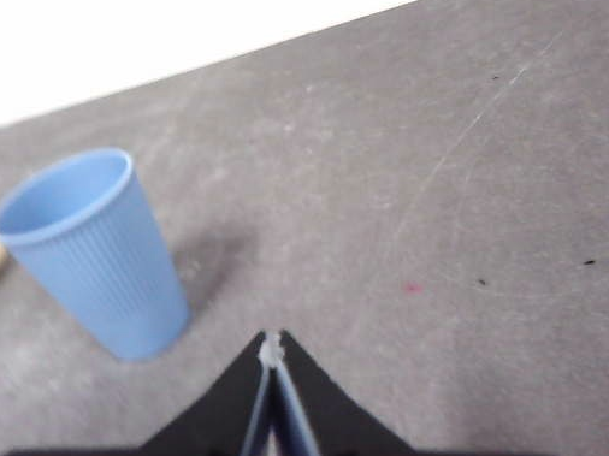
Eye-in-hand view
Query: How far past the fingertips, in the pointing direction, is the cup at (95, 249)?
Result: Approximately 5.4 inches.
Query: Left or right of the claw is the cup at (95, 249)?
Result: Left.
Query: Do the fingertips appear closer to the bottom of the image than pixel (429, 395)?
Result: No.
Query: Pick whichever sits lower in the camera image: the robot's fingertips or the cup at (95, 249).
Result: The robot's fingertips.
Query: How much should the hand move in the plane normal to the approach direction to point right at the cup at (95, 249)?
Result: 3.5 inches to the left, 1.2 inches down.
